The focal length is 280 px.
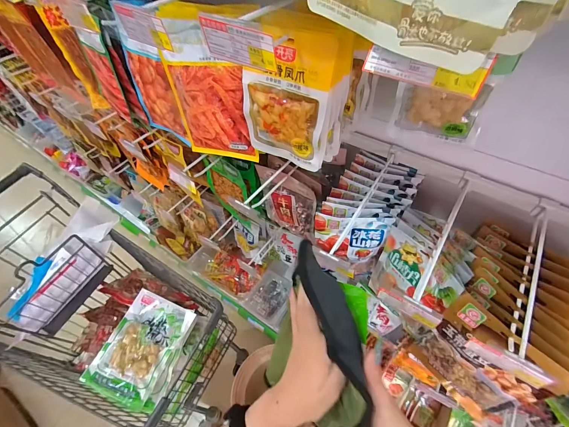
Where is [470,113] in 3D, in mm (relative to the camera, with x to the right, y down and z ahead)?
(276, -148, 416)

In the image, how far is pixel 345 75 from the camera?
372 millimetres

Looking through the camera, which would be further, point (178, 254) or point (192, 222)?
point (178, 254)

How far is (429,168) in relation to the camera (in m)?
0.623

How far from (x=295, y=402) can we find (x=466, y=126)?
17.80 inches

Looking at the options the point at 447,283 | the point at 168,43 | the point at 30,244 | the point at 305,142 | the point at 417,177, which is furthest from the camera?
the point at 30,244

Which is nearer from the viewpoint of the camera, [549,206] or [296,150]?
[296,150]

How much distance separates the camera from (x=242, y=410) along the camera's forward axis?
317 mm

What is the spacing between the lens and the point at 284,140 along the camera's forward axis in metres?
0.450

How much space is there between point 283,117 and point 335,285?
26.0 centimetres

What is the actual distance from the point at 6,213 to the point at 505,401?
4.304ft

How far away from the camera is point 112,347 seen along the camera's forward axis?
0.746 meters

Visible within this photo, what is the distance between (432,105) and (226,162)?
0.484 metres

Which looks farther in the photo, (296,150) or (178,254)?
(178,254)

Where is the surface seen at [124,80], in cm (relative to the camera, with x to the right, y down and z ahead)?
(-35.3, -29.3, 62.0)

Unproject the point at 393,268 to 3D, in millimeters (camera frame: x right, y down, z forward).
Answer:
(233, 118, 601)

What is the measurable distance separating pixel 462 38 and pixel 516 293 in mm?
444

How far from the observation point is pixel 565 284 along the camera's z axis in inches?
18.59

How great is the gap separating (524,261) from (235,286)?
3.411 feet

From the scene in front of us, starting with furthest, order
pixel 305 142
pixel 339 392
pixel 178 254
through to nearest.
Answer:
pixel 178 254 → pixel 305 142 → pixel 339 392

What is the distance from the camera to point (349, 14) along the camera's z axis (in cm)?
24.2

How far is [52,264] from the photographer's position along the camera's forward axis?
0.706 metres

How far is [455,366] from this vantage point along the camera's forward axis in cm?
52.9
